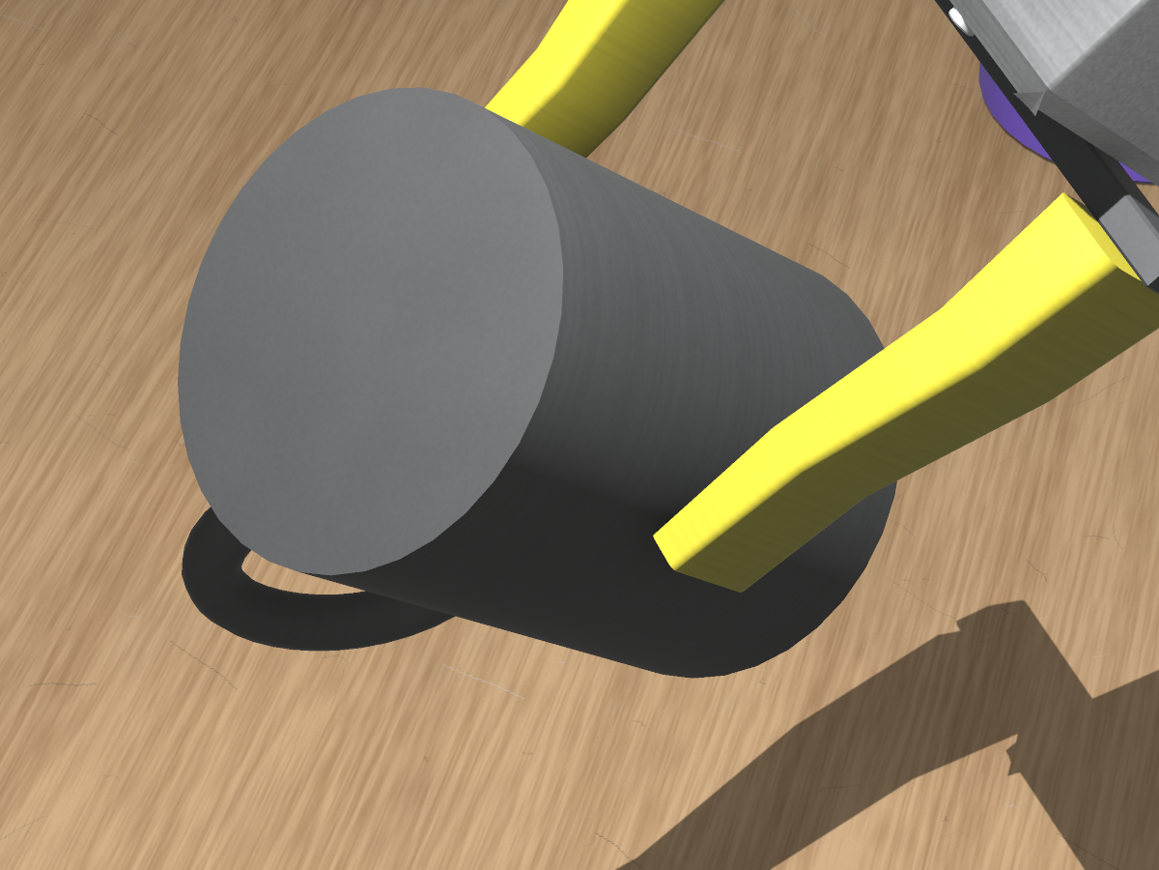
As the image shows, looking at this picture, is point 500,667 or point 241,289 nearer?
point 241,289

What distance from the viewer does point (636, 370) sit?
451 millimetres

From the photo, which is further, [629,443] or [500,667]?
[500,667]

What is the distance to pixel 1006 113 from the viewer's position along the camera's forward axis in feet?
3.387

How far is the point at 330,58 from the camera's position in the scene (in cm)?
107.4

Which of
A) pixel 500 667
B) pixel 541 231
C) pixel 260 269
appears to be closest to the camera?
pixel 541 231

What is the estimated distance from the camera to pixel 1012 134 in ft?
3.393

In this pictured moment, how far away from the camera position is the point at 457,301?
44.9 centimetres

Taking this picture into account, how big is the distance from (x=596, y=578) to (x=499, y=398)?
0.043m

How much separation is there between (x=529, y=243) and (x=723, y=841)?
0.404 metres

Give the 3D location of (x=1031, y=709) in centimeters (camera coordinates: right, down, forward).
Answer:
(12.7, 7.7, 85.3)

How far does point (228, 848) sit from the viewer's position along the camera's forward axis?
819 millimetres

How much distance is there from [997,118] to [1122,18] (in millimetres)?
633

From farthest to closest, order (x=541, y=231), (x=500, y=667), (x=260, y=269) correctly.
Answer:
(x=500, y=667), (x=260, y=269), (x=541, y=231)

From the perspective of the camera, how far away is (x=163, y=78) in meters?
1.066

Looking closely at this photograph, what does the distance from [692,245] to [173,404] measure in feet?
1.611

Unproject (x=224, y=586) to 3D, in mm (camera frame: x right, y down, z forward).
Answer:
(-59, 25, 504)

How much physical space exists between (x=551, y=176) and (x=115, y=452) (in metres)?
0.503

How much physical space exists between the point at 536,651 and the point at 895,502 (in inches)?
4.83

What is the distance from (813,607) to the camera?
19.98 inches

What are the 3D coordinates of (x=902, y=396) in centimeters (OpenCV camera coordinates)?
(4.7, -0.6, 44.3)

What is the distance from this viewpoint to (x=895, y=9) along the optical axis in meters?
1.094
